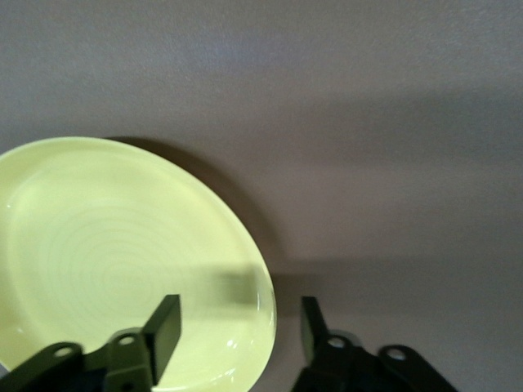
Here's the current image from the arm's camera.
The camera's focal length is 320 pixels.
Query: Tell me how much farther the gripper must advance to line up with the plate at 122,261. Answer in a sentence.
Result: The fingertips would draw level with the plate at 122,261 after a forward move of 15 mm.
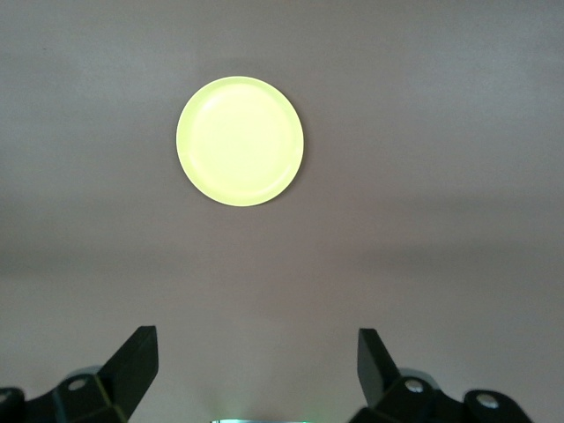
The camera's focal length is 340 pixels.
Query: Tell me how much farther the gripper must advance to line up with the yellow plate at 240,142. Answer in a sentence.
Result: The fingertips would draw level with the yellow plate at 240,142 after a forward move of 355 mm.
